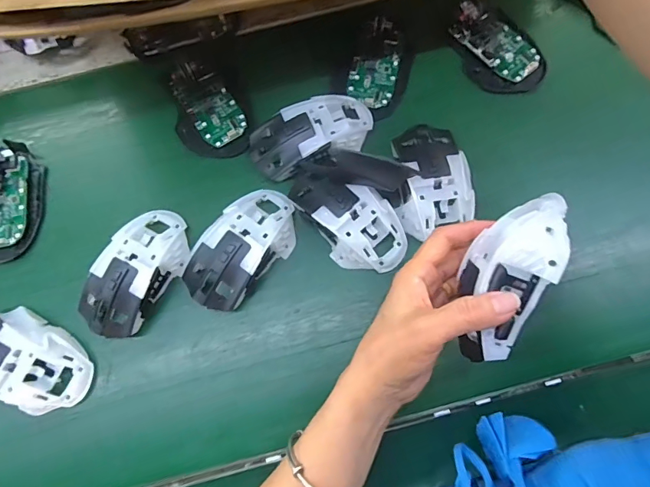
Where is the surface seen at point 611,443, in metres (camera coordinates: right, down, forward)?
(0.181, 0.127, 0.273)

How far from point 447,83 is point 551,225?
23.3 centimetres

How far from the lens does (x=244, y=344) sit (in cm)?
36.5

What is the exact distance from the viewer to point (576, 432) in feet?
1.106

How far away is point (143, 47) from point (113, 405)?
342 mm

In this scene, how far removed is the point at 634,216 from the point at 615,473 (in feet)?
0.770

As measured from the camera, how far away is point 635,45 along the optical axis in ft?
0.767

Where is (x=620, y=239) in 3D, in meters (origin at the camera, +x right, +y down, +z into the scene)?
(0.261, -0.004, 0.382)

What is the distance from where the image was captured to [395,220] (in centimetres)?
37.1

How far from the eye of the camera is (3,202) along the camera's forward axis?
0.392 m

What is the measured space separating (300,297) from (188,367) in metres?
0.112

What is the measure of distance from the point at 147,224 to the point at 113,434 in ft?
0.594

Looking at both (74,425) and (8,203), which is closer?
(74,425)

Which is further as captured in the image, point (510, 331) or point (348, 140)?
point (348, 140)

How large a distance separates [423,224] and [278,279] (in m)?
0.135

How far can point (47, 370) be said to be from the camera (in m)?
0.344

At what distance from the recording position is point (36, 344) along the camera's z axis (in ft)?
1.110

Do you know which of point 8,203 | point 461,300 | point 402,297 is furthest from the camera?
point 8,203

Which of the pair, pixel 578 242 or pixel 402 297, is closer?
pixel 402 297

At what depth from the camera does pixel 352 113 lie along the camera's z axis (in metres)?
0.401

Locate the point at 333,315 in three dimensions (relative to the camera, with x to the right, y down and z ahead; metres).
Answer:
(0.007, 0.061, 0.365)

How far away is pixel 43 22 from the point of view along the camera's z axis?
0.953ft

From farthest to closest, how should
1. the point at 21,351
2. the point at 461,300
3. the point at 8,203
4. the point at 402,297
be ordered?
the point at 8,203, the point at 21,351, the point at 402,297, the point at 461,300
